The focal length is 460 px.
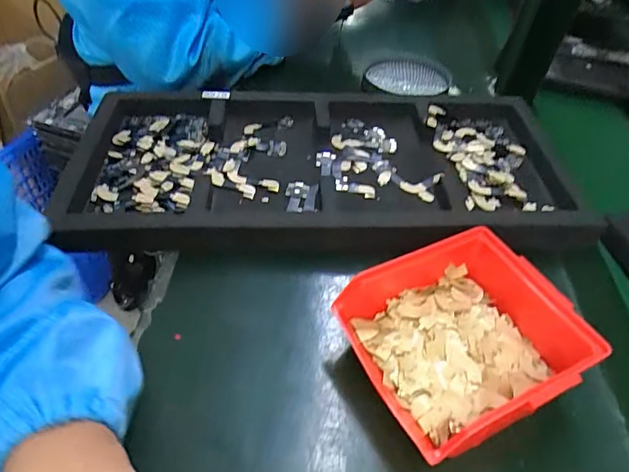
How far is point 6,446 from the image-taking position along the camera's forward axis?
0.703 ft

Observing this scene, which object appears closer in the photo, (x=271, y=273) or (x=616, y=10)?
(x=271, y=273)

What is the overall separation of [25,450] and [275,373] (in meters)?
0.162

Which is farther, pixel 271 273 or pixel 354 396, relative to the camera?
pixel 271 273

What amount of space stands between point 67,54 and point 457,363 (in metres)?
0.766

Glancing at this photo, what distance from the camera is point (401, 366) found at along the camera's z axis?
315 millimetres

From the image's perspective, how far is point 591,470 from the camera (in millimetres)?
292

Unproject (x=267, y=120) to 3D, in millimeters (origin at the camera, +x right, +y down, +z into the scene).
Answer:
(-55, -135, 544)

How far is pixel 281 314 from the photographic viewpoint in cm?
37.1

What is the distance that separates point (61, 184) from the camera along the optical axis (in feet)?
1.487

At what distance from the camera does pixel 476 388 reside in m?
0.304

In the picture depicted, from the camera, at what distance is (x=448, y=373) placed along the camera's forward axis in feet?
1.010

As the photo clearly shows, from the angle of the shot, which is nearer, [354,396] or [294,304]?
[354,396]

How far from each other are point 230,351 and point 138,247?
0.120 m

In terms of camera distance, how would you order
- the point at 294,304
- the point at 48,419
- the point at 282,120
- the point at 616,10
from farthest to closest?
1. the point at 616,10
2. the point at 282,120
3. the point at 294,304
4. the point at 48,419

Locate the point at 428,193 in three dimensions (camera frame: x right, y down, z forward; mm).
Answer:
(112, -41, 454)

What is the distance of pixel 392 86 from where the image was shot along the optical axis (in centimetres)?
62.4

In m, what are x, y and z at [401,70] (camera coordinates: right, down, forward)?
(0.116, -0.219, 0.616)

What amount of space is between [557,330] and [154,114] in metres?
0.457

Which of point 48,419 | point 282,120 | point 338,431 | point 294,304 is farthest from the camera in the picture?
point 282,120

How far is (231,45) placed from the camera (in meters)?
0.590

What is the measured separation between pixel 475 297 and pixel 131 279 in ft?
0.919

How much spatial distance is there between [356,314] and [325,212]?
0.354ft
